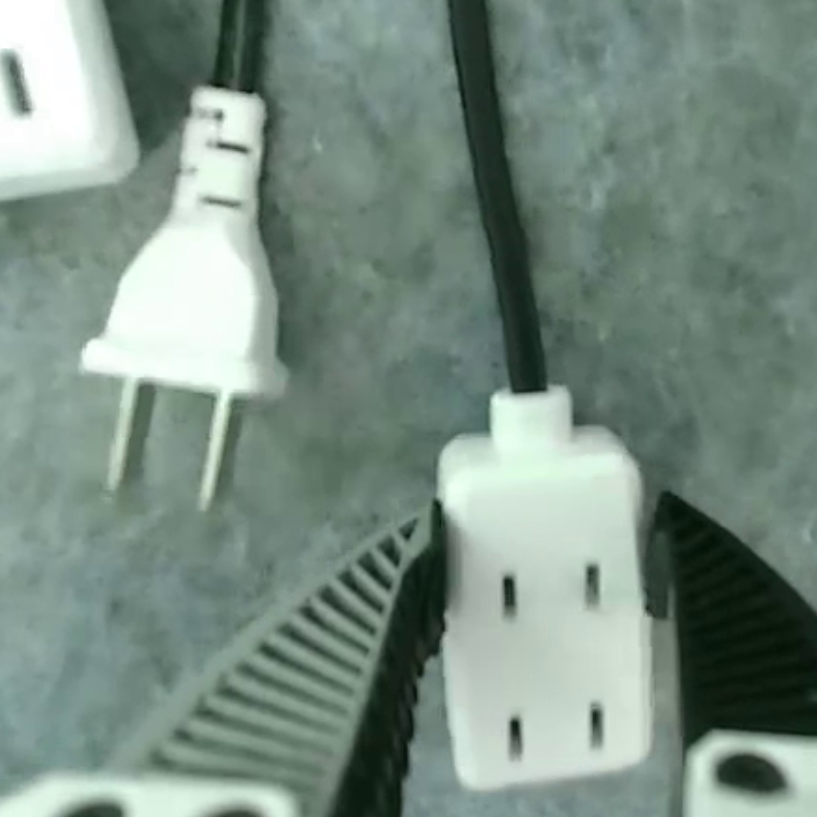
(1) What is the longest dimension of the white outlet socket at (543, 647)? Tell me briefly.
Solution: Looks like 55 mm.
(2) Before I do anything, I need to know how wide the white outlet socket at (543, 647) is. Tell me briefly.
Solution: 27 mm, roughly.
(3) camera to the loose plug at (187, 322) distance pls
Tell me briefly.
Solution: Estimated at 107 mm.
